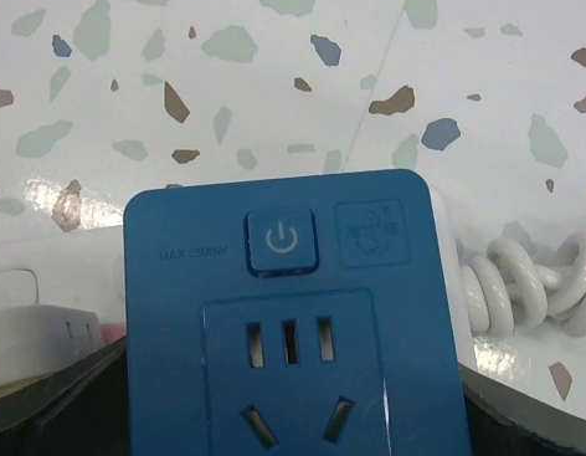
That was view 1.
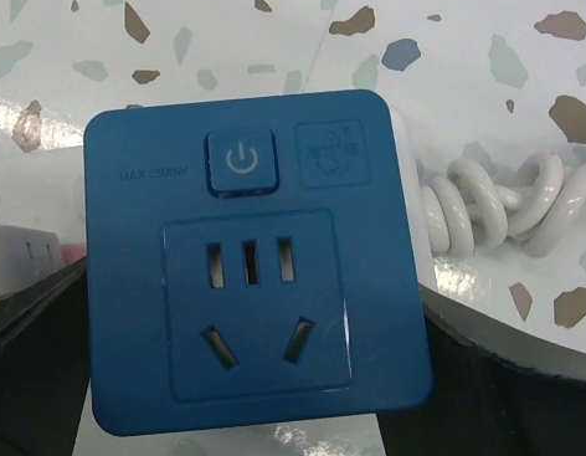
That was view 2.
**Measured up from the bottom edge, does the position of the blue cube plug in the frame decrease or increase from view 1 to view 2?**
Increase

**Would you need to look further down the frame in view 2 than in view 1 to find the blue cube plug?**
No

